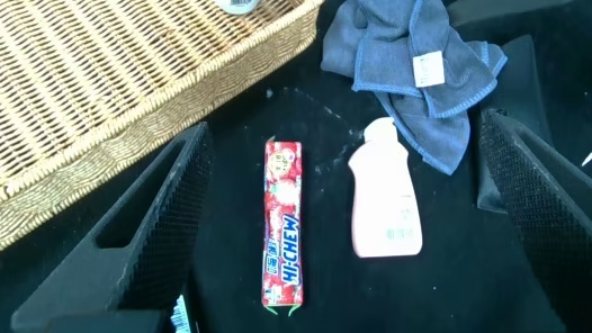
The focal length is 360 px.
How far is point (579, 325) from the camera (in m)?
0.08
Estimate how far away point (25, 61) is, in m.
0.30
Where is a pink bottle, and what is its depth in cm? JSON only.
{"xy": [385, 212], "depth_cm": 28.3}
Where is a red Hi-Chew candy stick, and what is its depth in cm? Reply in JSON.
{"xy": [283, 285], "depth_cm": 26.6}
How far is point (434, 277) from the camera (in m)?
0.30
